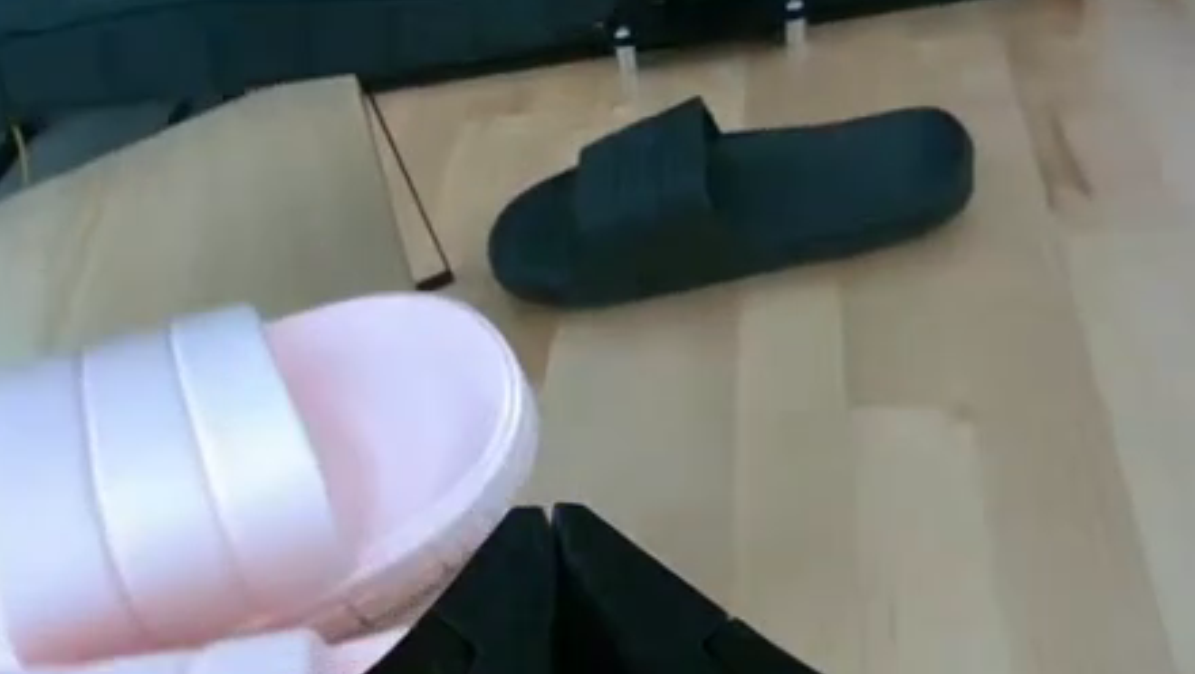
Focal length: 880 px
The black slide at (693, 207), length end to end? Round it. Use a full sentence.
The actual length of the black slide at (693, 207) is close to 9 inches.

Which lies at the greater depth: the pink slide at (248, 474) or the black slide at (693, 207)? Use a full sentence.
Of the pair the pink slide at (248, 474) and the black slide at (693, 207), the one farther out is the black slide.

